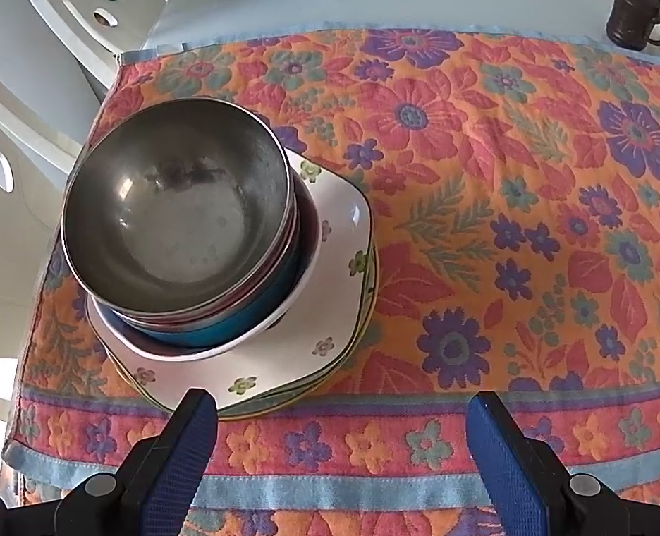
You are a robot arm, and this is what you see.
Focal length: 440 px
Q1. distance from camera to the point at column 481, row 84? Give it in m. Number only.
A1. 0.398

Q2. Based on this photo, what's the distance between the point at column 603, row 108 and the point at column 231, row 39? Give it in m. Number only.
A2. 0.441

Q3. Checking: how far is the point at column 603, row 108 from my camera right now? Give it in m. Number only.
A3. 0.378

